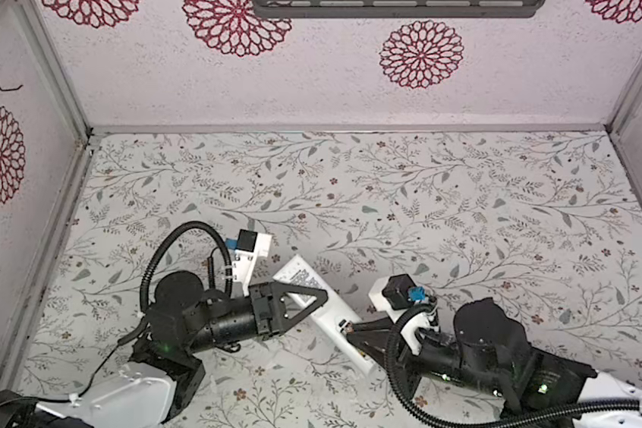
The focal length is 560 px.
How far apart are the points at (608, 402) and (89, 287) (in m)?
0.818
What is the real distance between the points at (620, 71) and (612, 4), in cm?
17.8
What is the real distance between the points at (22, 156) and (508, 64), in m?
0.971
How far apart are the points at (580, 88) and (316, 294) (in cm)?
80.7
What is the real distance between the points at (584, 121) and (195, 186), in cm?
87.2
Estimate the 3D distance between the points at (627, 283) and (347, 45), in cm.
67.8
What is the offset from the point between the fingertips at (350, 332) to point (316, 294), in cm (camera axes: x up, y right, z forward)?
4.6, -4.6, 1.2
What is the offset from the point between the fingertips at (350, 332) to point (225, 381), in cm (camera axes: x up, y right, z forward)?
-11.6, -19.0, 14.5
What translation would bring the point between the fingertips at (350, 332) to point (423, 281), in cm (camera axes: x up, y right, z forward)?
2.1, 14.0, 25.3
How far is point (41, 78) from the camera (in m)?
1.126
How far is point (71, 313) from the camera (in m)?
0.961
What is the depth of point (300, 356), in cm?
90.9
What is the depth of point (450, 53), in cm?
115.1
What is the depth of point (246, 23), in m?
1.086
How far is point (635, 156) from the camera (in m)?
1.248
